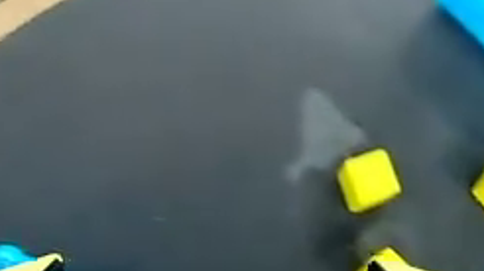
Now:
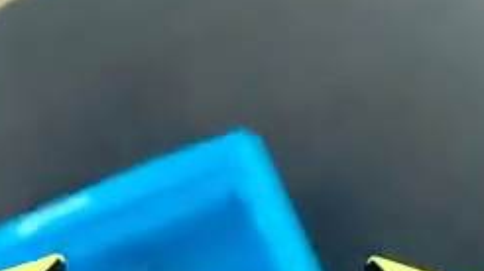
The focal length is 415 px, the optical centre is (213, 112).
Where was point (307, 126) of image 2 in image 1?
[96, 215]
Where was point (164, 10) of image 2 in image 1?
out of view
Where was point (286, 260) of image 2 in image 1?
out of view
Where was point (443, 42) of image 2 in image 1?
[218, 118]
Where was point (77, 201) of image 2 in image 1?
out of view
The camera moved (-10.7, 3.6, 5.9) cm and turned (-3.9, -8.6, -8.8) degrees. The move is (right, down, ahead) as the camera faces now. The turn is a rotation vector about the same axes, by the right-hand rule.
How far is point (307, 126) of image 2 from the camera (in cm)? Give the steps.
Match in image 1: (96, 215)
Lens distortion: too large to triangulate
Depth ≈ 24.4 cm
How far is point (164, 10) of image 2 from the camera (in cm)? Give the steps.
Match in image 1: out of view, so can't triangulate
Depth ≈ 29.4 cm
